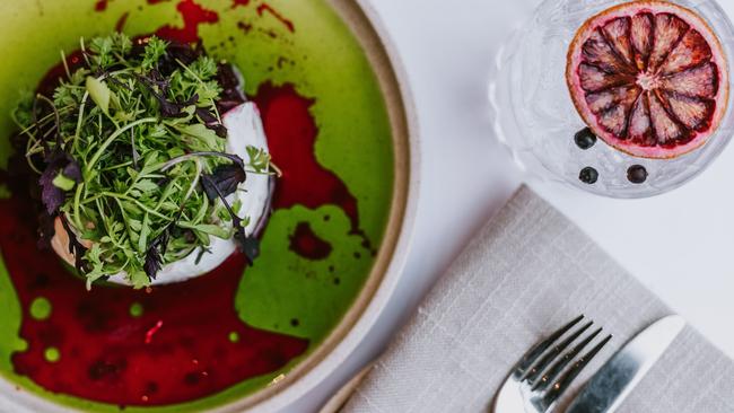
Can you estimate how far the fork tine at <573, 372> is from the round white cheese at <245, 194>?
Answer:
17.9 cm
From where this photo was taken, how far away is the fork tine at <573, 372>?
Answer:
60.3 cm
Depth of the herb garnish at <138, 156> from the viewer?
Answer:
53.3 cm
How far off is the surface at <36, 110> from the herb garnish at <138, 156>?
Answer:
7.9 cm
